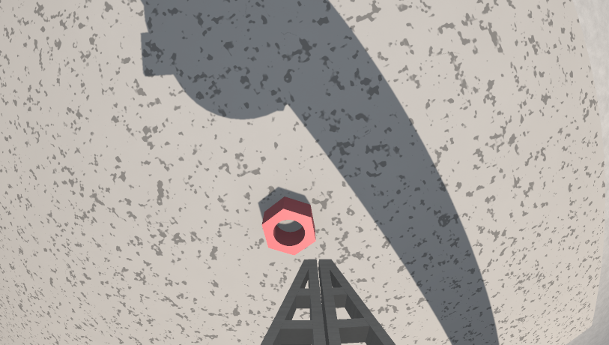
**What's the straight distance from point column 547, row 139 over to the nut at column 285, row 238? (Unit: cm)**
About 21.3 cm.

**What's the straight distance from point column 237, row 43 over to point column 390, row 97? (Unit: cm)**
About 9.7 cm.

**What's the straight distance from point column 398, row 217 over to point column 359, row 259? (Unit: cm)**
About 4.5 cm.

